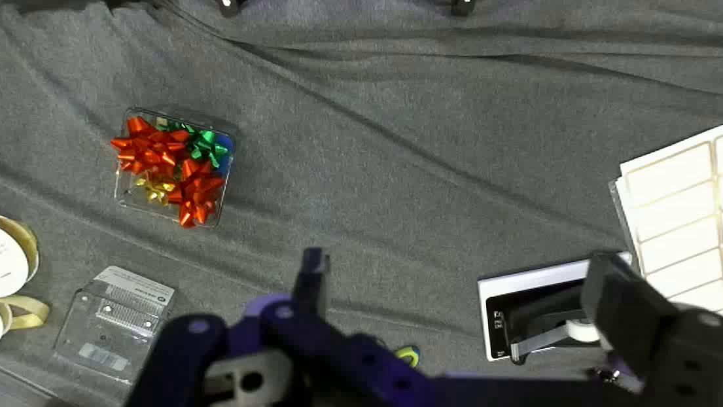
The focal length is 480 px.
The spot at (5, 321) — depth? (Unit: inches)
23.3 inches
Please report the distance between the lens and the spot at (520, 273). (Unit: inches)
24.0 inches
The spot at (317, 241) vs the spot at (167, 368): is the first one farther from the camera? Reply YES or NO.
YES
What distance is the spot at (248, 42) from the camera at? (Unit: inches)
19.4 inches
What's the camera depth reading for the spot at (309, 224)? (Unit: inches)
22.5 inches
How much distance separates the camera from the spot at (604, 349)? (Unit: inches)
25.5 inches
